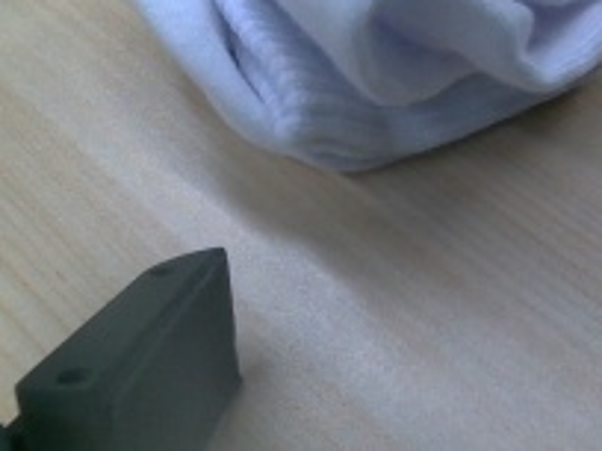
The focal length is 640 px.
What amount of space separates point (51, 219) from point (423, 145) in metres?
0.07

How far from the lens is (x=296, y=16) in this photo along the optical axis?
8.5cm

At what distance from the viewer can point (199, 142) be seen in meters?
0.13

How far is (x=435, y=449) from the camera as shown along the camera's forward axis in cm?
9.4

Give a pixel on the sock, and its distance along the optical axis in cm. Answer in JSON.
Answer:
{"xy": [391, 10], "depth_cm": 7.2}

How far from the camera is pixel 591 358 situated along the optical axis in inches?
3.80

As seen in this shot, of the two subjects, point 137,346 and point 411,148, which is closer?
point 137,346

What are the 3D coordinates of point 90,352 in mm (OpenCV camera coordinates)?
(-21, 13, 69)

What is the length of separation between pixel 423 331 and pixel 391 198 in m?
0.03

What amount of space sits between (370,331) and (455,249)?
0.070 feet

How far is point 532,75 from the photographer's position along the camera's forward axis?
81 mm

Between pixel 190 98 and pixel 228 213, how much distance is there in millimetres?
30

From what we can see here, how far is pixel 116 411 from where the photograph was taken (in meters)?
0.07

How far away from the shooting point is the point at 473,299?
0.10 m

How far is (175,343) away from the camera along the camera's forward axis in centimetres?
7.6

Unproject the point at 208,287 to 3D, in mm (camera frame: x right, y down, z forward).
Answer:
(-11, 8, 85)

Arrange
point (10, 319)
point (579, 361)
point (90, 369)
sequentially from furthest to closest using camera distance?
point (10, 319) > point (579, 361) > point (90, 369)

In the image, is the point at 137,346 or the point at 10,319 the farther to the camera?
the point at 10,319
